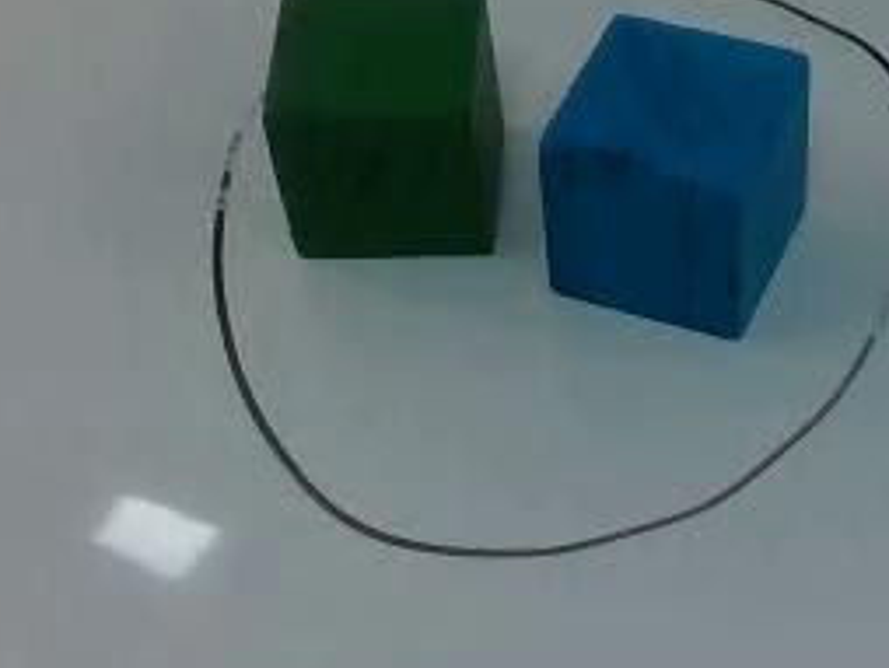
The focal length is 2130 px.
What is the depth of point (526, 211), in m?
0.537
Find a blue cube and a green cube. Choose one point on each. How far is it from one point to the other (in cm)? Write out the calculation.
Blue cube: pixel (677, 148), depth ≈ 47.3 cm
Green cube: pixel (379, 106), depth ≈ 48.8 cm
Gap in the image plane ≈ 6.9 cm
Depth gap = 48.8 − 47.3 = 1.5 cm
Distance = √(gap in the image plane² + depth gap²) = √(6.9² + 1.5²) = 7.1 cm
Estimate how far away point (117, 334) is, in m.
0.513
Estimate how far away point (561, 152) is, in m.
0.477
